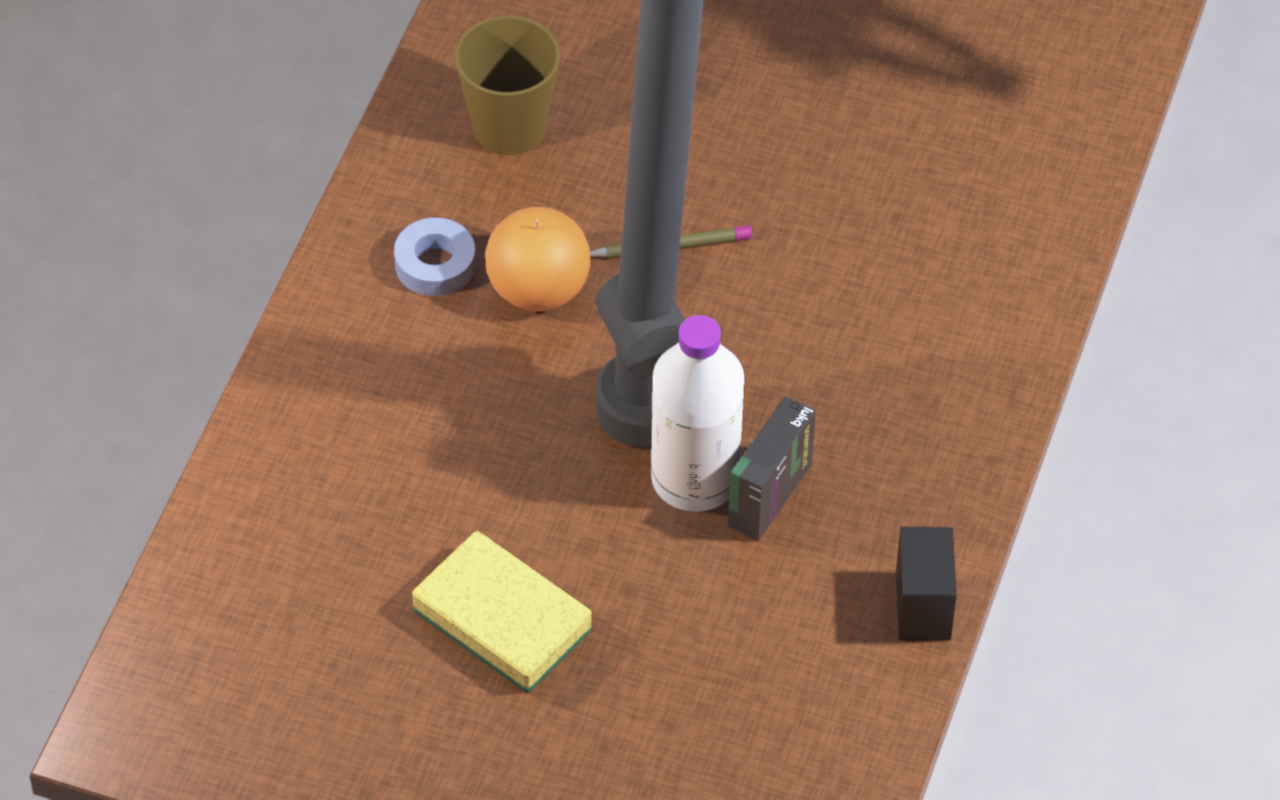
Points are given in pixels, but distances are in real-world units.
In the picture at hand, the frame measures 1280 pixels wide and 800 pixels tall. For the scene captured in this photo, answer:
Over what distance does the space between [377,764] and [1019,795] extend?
1.20 meters

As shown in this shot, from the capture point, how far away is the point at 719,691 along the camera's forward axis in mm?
3065

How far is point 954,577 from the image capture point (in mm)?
3052

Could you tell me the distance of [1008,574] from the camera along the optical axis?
423.2 centimetres

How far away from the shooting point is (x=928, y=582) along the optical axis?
3049 mm

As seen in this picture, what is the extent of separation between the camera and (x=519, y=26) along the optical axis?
333.7 centimetres

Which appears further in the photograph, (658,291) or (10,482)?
(10,482)

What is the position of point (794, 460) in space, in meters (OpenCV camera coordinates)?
(0.116, 0.045, 3.135)

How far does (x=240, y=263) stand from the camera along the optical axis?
446.1cm

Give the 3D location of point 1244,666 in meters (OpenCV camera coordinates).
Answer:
(0.603, 0.266, 4.169)

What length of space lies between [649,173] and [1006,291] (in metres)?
0.44

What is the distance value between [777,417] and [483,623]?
27.1 centimetres

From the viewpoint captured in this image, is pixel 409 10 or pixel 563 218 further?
pixel 409 10

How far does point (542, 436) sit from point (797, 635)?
0.863ft

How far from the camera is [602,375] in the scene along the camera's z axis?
3191 mm

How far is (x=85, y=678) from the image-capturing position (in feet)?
10.06

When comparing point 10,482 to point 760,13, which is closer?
point 760,13
